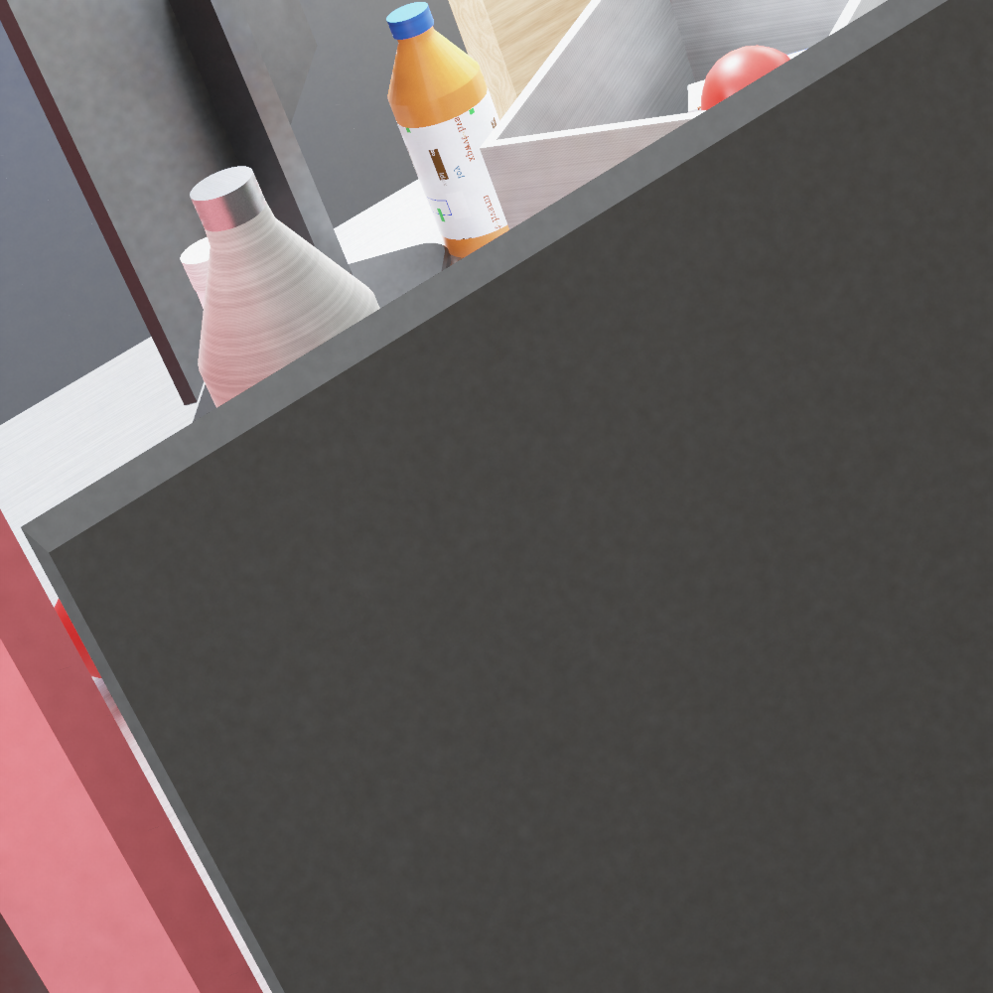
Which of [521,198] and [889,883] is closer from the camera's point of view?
[889,883]

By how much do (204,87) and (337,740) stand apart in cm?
88.3

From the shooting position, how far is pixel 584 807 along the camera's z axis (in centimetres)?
66.0

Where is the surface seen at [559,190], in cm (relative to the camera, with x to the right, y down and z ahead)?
(3.7, -17.7, 130.3)

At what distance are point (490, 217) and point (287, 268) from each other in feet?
1.937

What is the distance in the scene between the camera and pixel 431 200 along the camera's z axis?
1585mm

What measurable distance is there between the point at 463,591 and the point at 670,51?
0.985 metres

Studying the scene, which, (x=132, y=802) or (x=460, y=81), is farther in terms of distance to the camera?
(x=460, y=81)

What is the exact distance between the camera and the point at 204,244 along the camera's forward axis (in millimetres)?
1160

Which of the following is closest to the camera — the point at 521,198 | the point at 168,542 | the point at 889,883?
the point at 168,542

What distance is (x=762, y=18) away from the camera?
151.8cm

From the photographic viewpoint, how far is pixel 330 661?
598mm

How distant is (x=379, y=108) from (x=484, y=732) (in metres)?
3.231

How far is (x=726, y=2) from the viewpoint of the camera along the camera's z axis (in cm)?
152.1

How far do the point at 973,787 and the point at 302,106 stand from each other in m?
3.292

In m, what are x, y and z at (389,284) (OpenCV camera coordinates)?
(-0.075, -0.149, 1.580)

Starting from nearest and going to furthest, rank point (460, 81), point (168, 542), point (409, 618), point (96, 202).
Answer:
point (168, 542), point (409, 618), point (96, 202), point (460, 81)

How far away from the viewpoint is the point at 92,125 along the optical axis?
1.216 m

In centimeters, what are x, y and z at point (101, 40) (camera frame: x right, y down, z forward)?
(-22.1, -25.6, 126.1)

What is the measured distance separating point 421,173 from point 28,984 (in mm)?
994

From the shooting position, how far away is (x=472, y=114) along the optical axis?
1.543 metres

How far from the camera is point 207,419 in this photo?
1.890 ft
